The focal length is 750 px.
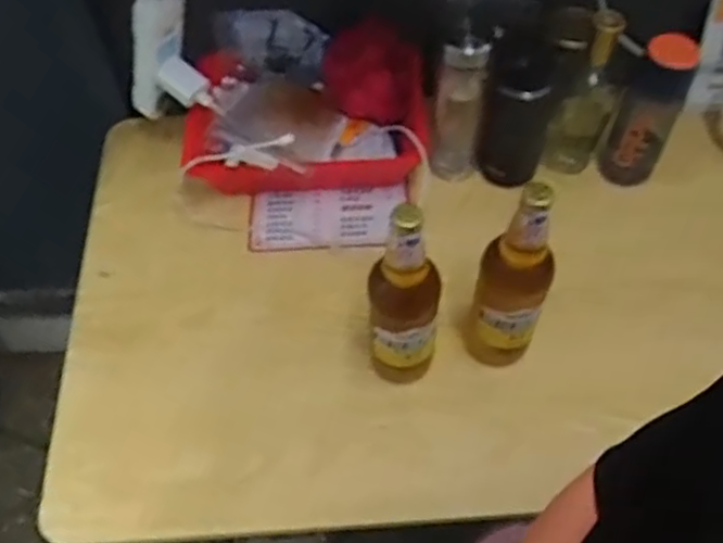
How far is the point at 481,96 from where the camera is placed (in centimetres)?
85.0

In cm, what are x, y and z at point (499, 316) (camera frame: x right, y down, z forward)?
(13.6, 4.4, 73.8)

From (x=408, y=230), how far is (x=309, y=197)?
0.329 metres

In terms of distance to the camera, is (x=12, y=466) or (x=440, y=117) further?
(x=12, y=466)

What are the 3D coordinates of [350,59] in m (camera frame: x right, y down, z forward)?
(-0.013, -0.248, 0.880)

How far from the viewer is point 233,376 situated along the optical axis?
836 mm

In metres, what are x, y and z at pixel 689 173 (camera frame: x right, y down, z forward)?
(0.412, -0.123, 0.945)

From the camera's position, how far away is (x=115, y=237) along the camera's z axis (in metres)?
0.941

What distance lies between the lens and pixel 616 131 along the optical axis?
0.919m

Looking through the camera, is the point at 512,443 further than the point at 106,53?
No

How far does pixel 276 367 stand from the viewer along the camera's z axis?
0.843 meters

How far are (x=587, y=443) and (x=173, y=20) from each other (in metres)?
0.656

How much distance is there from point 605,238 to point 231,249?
17.75 inches

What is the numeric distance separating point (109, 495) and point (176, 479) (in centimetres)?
6.9

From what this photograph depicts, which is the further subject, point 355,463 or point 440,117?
point 440,117

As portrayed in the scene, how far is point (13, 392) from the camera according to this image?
1.490 meters

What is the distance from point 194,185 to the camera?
3.062 ft

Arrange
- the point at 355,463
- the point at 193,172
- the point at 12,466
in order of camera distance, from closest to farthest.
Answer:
the point at 355,463, the point at 193,172, the point at 12,466

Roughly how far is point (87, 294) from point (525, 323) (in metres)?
0.511

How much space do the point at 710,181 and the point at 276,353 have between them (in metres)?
0.582

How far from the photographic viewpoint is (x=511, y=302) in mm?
719

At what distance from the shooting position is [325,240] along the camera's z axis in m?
0.929

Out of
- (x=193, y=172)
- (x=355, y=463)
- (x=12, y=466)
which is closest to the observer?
(x=355, y=463)
